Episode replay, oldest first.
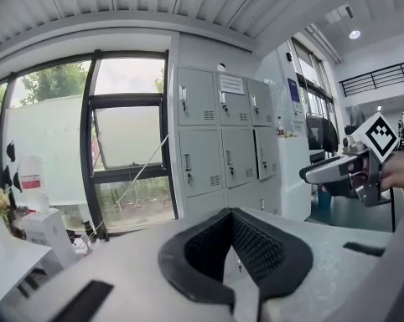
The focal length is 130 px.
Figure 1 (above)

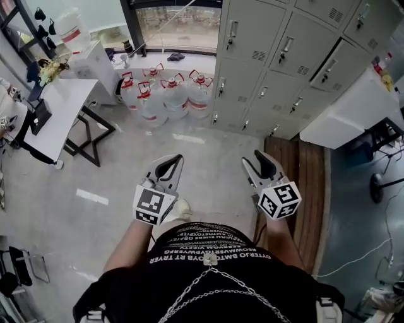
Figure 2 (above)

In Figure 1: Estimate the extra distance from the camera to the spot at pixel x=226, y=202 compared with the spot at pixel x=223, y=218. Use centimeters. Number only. 81
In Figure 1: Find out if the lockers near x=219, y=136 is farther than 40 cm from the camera Yes
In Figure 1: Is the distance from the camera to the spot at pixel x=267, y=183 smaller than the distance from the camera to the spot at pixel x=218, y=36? Yes
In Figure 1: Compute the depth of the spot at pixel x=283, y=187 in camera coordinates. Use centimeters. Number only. 107
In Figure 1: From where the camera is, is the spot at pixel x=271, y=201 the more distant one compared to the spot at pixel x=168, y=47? No
